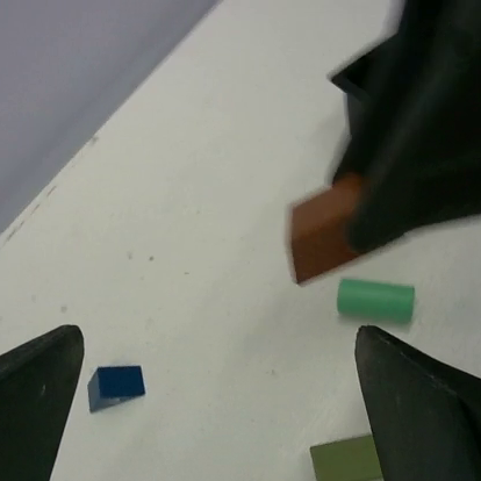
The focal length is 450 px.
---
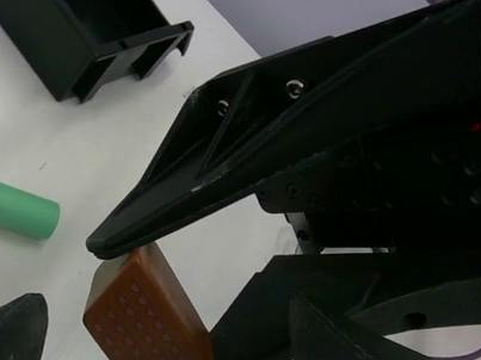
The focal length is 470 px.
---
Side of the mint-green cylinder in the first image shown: right.
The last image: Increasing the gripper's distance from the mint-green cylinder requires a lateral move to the right.
